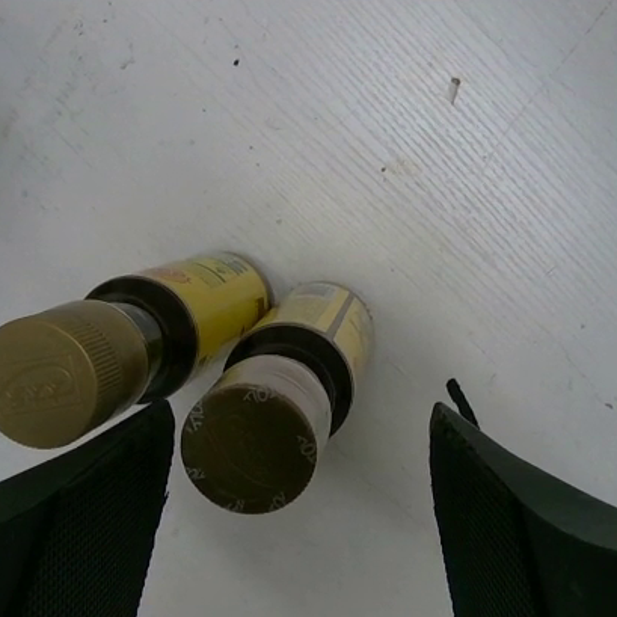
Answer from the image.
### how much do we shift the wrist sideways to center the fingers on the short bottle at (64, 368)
Maybe 4.6 centimetres left.

